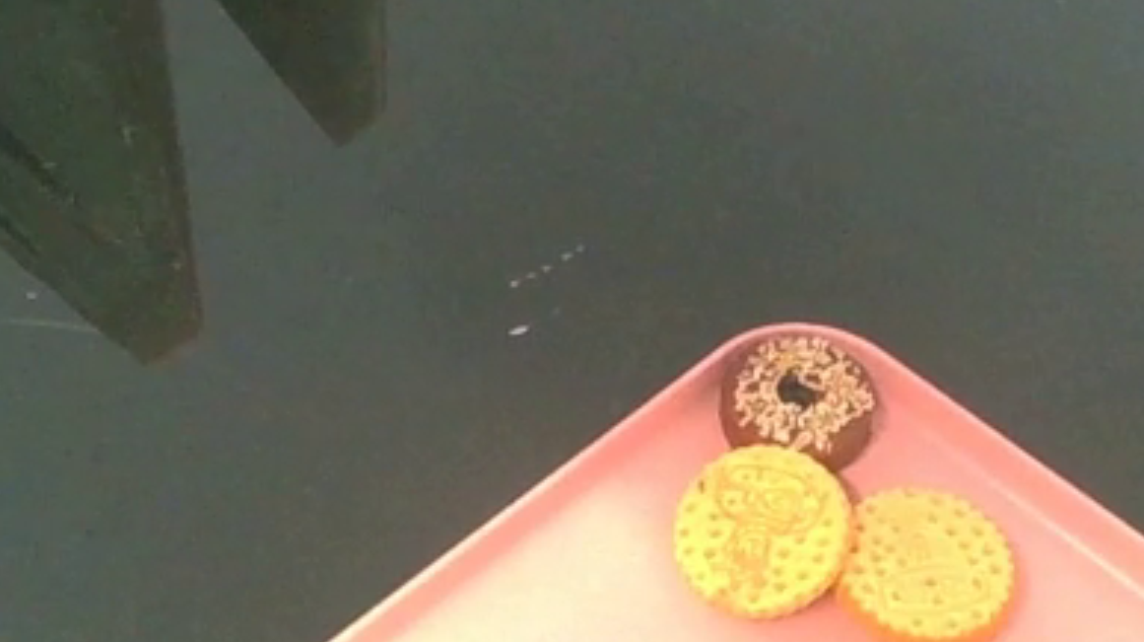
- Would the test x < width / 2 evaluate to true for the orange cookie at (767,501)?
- no
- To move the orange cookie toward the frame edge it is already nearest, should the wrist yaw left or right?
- left
